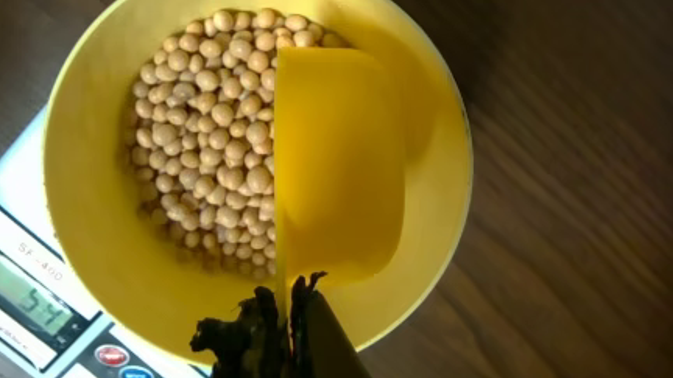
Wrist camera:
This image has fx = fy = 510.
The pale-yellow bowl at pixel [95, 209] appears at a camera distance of 5.8 in.
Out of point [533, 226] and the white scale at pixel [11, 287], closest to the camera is the white scale at pixel [11, 287].
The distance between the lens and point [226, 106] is 6.3 in.
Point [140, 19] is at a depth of 5.2 in.
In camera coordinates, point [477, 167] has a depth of 9.2 in.
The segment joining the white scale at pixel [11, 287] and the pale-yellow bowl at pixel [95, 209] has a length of 3.7 in.
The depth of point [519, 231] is 9.7 in.
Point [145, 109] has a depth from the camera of 6.2 in.
